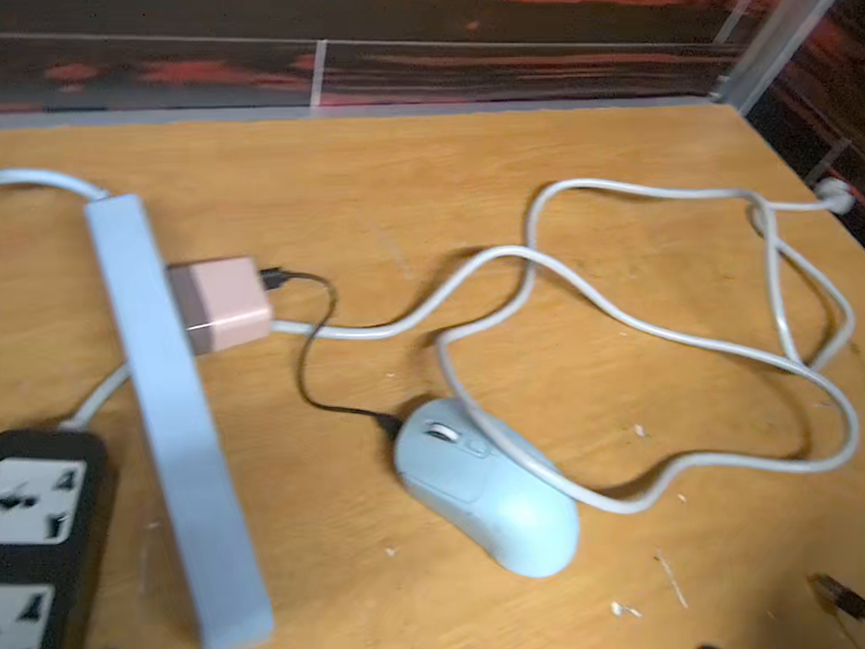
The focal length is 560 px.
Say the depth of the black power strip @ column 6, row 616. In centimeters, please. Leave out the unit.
21.2
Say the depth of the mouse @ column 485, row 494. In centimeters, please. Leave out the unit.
27.8
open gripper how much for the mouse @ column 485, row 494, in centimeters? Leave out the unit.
4.2
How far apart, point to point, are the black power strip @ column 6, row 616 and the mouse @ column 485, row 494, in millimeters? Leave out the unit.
204
